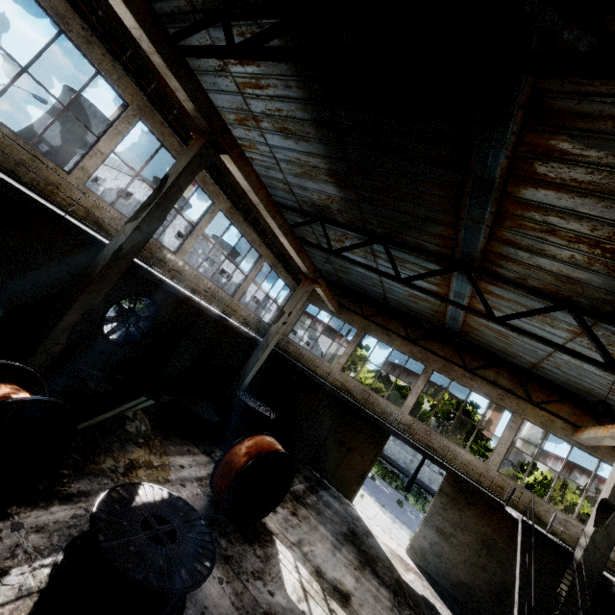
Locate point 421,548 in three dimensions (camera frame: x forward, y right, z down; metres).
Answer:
(12.98, 4.81, 10.16)

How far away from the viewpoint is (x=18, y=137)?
7320mm

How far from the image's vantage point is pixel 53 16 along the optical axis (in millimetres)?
6953

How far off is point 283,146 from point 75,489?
33.0 ft

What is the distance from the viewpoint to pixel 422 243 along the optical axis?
10180 millimetres

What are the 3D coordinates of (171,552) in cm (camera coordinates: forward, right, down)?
(461, -204, 367)

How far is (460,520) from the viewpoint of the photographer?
12.9 meters

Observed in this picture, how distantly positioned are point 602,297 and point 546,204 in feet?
10.7

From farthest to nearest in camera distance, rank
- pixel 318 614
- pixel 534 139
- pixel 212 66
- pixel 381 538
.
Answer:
pixel 381 538 > pixel 212 66 > pixel 318 614 > pixel 534 139

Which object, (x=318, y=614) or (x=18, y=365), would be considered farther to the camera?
(x=318, y=614)

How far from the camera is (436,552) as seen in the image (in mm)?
12766

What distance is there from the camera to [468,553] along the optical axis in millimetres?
12414

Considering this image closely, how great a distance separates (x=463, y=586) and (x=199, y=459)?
11.6 m

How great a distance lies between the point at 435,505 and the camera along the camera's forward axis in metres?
13.4

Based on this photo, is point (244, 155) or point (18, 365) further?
point (244, 155)

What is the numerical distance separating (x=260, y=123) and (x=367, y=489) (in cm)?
2187

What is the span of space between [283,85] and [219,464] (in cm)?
958

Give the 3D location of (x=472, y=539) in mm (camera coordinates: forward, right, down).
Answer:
(12539, 6720, 9463)

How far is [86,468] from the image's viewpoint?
6.40 metres

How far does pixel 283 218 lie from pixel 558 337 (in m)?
10.2

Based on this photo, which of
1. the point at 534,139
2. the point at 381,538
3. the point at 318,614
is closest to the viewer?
the point at 534,139

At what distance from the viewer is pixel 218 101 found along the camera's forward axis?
9.58 metres

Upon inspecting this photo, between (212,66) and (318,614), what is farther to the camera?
(212,66)
